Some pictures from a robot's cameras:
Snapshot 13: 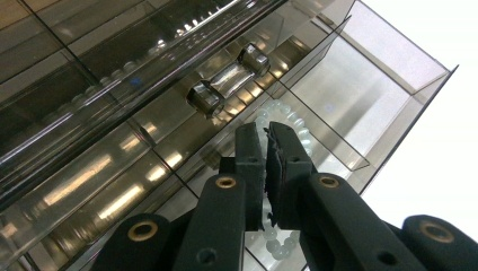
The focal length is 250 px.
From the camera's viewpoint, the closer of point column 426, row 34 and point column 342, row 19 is point column 342, row 19.
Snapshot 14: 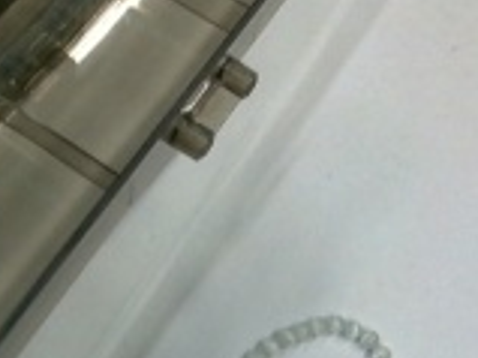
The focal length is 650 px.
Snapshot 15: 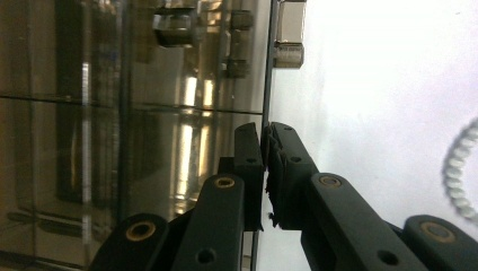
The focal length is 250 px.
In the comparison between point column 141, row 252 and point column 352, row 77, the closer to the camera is point column 141, row 252.
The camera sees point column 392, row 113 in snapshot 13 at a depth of 19.2 cm.
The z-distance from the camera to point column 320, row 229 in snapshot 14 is 23.5 cm.
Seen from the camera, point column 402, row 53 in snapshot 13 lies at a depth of 21.5 cm.
